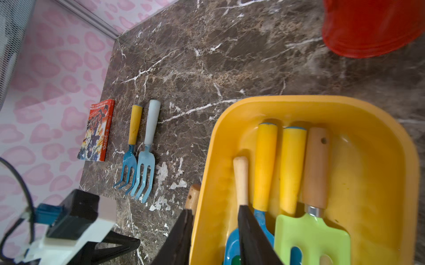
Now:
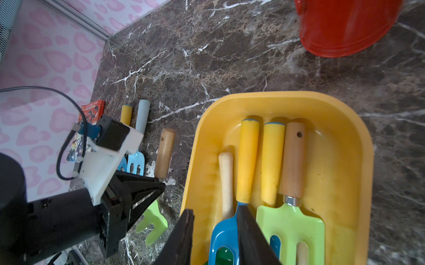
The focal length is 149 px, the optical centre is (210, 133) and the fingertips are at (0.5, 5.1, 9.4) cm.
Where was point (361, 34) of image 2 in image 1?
[396, 33]
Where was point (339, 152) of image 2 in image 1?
[369, 161]
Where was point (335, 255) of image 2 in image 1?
out of view
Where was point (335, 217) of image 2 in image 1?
[363, 231]
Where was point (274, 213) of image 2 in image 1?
[294, 223]
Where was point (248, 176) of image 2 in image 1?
[265, 182]
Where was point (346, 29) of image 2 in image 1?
[379, 27]
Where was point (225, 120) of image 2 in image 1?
[241, 124]
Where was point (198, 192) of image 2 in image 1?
[212, 197]
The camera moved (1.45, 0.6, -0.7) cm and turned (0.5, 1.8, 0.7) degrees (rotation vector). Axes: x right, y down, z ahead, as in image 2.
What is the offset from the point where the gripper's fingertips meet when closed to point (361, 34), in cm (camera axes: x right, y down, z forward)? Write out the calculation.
Same point in image 1: (396, 33)
Lens distortion: small
With the camera's turn undone = (396, 33) rotated by (-0.5, -1.8, -0.7) degrees = (382, 36)
Shift in x = 382 - 361 = 21 px
Pixels from centre = 382 - 210 = 172 px
Depth = (focal length × move right - pixels from centre × move ahead) / shift = (149 × 1.45 - 172 × (-0.7)) / 21 = (216.05 - (-120.4)) / 21 = 336.45 / 21 = 16.0 cm
Right of the camera ≈ 16.3 cm
Down from the camera ≈ -9.9 cm
Offset = (right, down, depth) - fingertips = (16.3, -9.9, 16.0) - (0.5, 5.1, 9.4) = (15.8, -15.0, 6.6) cm
Between the fingers? no
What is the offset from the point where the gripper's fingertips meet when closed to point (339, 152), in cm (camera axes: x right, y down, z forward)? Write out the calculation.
Same point in image 1: (369, 161)
Lens distortion: small
With the camera's turn undone = (369, 161) rotated by (-0.5, -1.8, -0.7) degrees = (360, 160)
Shift in x = 360 - 339 = 21 px
Pixels from centre = 360 - 210 = 150 px
Depth = (focal length × move right - pixels from centre × move ahead) / shift = (149 × 1.45 - 150 × (-0.7)) / 21 = (216.05 - (-105)) / 21 = 321.05 / 21 = 15.3 cm
Right of the camera = (x - centre x) × depth / focal length = (339 - 210) × 15.3 / 149 = 13.2 cm
Down from the camera = (y - centre y) × depth / focal length = (152 - 133) × 15.3 / 149 = 2.0 cm
Offset = (right, down, depth) - fingertips = (13.2, 2.0, 15.3) - (0.5, 5.1, 9.4) = (12.7, -3.1, 5.9) cm
Between the fingers? no
